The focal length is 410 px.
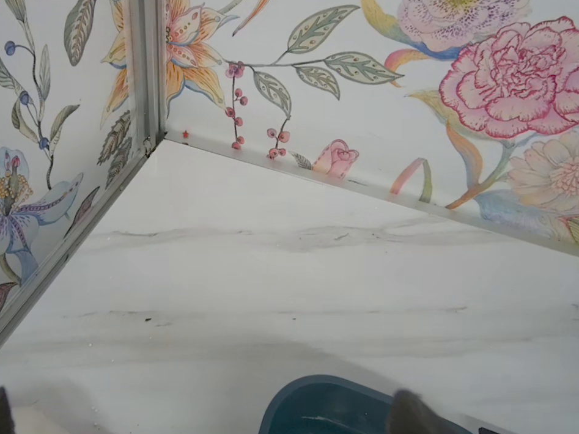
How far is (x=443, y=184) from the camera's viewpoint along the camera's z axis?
0.596 meters

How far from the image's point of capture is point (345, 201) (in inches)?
21.75

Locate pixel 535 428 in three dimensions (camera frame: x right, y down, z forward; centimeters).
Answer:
(19.1, 15.8, 39.9)

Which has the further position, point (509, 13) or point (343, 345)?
point (509, 13)

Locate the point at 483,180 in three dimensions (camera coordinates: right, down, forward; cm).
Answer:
(23.5, -4.6, 58.4)

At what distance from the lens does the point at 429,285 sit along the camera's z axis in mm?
485

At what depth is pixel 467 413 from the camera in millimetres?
393

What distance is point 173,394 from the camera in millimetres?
340

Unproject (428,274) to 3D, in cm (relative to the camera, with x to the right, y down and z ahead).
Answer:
(14.3, 5.5, 49.6)

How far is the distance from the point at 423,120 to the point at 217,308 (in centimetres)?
33.7

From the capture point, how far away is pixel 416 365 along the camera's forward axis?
1.357 ft

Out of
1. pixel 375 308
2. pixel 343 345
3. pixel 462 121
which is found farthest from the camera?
pixel 462 121

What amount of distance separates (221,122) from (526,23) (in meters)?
0.369

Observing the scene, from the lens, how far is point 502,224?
612 millimetres

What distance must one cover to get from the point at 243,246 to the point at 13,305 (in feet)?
0.858

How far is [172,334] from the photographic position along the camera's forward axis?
1.228ft

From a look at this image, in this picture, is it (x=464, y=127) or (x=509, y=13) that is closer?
(x=509, y=13)

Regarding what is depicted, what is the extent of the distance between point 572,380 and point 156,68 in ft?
1.804

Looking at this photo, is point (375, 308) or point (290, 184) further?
point (290, 184)

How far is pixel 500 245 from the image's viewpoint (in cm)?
55.1

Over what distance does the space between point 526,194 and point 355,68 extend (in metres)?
0.259

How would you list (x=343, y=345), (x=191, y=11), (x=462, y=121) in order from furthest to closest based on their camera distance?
(x=462, y=121)
(x=191, y=11)
(x=343, y=345)

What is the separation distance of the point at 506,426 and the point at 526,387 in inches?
1.85
